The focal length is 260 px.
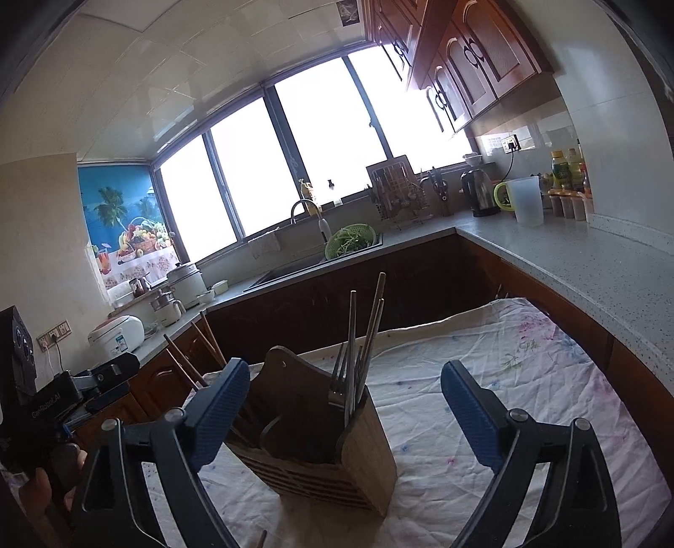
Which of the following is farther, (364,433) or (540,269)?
(540,269)

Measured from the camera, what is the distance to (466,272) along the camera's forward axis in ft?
3.572

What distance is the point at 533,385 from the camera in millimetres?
255

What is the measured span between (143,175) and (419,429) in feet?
9.005

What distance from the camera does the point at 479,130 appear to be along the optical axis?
1.346 m

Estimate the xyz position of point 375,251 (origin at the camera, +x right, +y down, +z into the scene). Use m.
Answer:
(0.148, -0.168, 1.156)

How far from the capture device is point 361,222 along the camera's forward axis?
1.653 metres

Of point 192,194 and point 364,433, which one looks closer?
point 364,433

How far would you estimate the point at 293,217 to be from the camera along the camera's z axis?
5.182 feet

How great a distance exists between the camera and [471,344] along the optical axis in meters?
0.392

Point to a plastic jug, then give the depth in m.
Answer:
(527,200), 0.670 m

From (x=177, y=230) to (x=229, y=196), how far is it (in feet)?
2.192

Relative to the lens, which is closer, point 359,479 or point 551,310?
point 359,479

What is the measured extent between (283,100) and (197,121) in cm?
82.6

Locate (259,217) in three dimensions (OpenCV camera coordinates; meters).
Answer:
(-0.670, -0.581, 1.970)

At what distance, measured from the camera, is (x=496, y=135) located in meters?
1.177

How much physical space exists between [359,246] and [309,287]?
1.162 feet

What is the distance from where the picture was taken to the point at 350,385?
18.3cm

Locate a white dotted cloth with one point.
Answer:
(485, 380)
